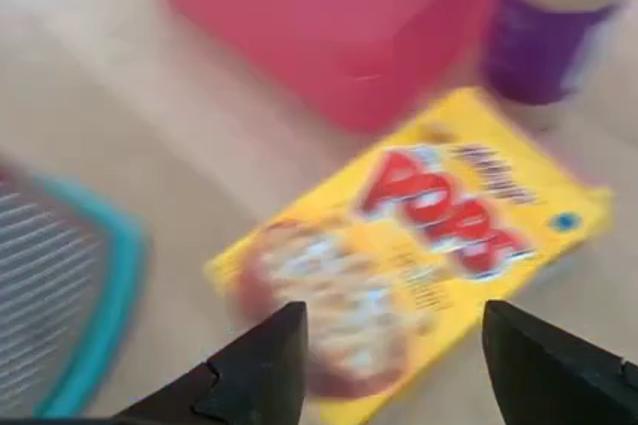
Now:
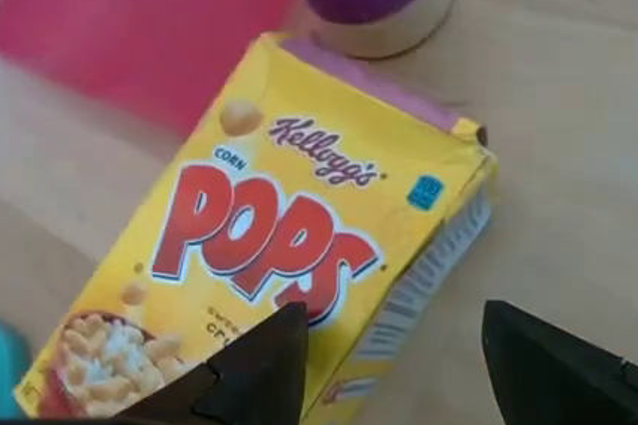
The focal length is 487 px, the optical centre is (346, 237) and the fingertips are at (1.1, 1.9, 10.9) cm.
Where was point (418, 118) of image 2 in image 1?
[568, 176]
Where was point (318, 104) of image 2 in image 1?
[503, 143]
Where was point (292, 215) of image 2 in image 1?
[470, 205]
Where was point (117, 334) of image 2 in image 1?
[318, 244]
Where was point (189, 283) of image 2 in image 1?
[382, 225]
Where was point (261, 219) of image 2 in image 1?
[445, 200]
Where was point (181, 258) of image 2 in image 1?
[378, 207]
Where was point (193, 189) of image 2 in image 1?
[396, 165]
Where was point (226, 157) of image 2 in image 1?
[426, 153]
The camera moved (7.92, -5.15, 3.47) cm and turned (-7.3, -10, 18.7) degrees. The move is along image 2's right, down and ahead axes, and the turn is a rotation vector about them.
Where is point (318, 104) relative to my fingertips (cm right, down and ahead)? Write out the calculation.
In image 1: (503, 143)
Lens distortion: small
Without the rotation = (503, 143) rotated by (7.3, 10, -18.7) degrees = (556, 2)
Disparity in x = 556 − 318 = 238 px
Pixels from centre = 556 − 346 = 210 px
Depth = (focal length × move right − pixels from centre × move ahead) / disparity = (487 × 7.92 − 210 × 3.47) / 238 = (3857.04 − 728.7) / 238 = 3128.34 / 238 = 13.1 cm
Right of the camera = (x − centre x) × depth / focal length = (318 − 346) × 13.1 / 487 = -0.8 cm
Down from the camera = (y − centre y) × depth / focal length = (104 − 237) × 13.1 / 487 = -3.6 cm
From the fingertips = (right, down, depth) − fingertips = (-0.8, -3.6, 13.1) − (1.1, 1.9, 10.9) = (-1.9, -5.5, 2.2) cm
If I closed now, would that point be between the fingertips? no
